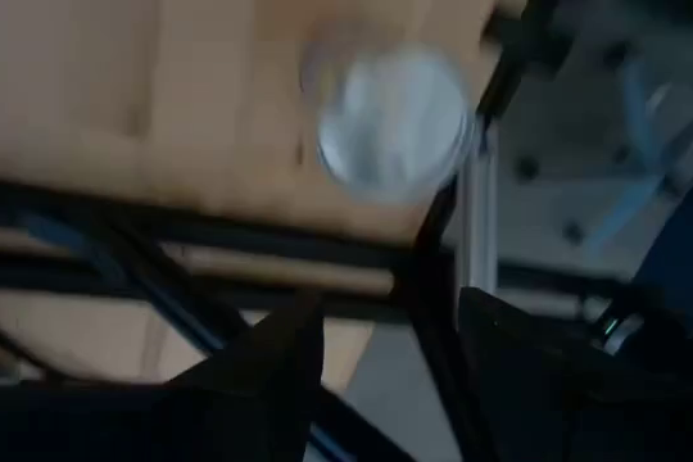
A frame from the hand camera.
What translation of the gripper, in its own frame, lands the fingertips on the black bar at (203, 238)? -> left 0.123 metres, down 0.048 metres, forward 0.182 metres
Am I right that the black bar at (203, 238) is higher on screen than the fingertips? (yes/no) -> yes
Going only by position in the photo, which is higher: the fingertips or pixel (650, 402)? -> the fingertips
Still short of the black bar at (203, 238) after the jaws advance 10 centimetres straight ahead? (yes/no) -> yes
